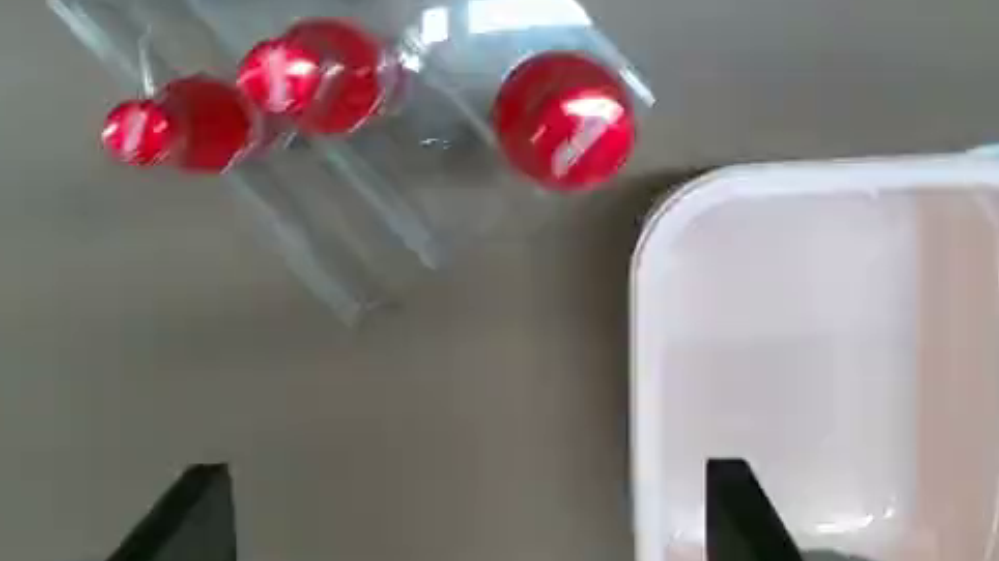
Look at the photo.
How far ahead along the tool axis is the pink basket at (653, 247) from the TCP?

Approximately 10.4 in.

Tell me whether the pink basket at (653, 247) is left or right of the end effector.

Right, no doubt.

